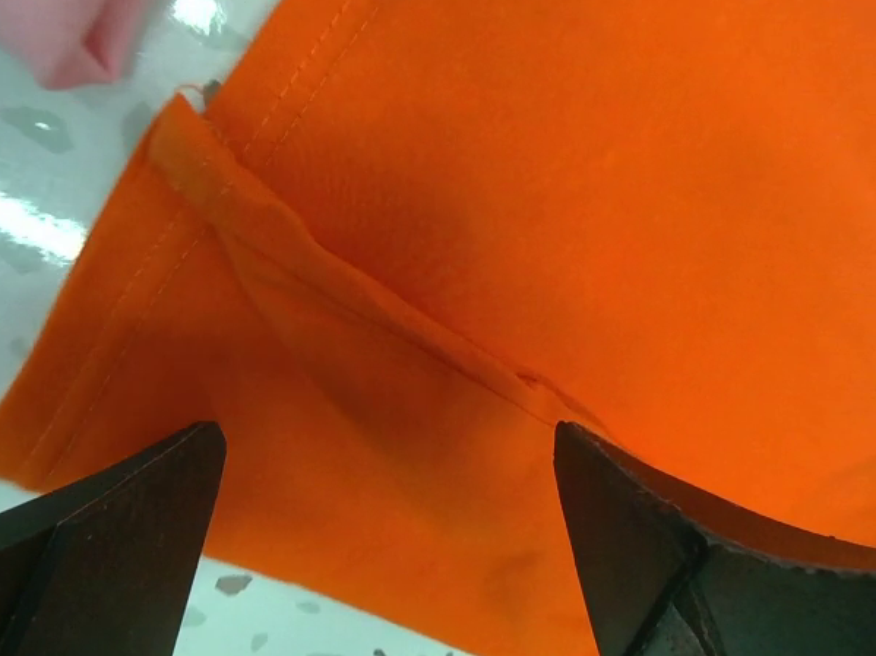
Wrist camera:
How much does the wrist need to advance for the fingertips to be even with the pink shirt at (87,28)? Reply in plain English.
Answer:
Around 1.1 inches to go.
How far left or right should I steer the arm to line up with the pink shirt at (87,28)? Reply in plain English.
Answer:
About 2.0 inches to the left, I think.
